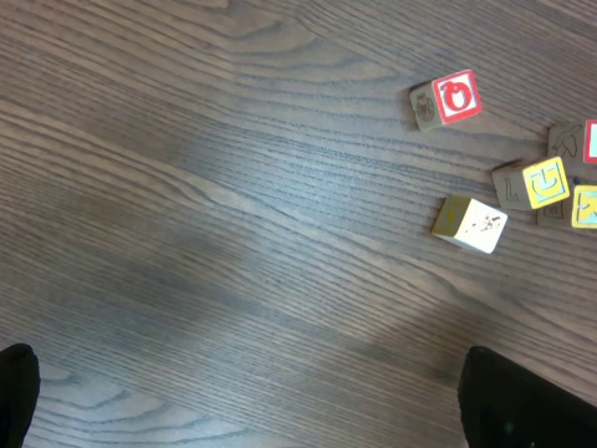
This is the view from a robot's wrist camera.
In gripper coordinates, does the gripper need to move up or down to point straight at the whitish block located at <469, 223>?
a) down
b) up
a
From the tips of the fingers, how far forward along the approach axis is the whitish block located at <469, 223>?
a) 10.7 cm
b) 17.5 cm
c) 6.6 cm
b
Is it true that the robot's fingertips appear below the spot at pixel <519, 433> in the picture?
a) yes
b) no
b
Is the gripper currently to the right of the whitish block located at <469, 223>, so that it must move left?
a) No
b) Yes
a
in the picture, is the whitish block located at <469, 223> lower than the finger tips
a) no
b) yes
a
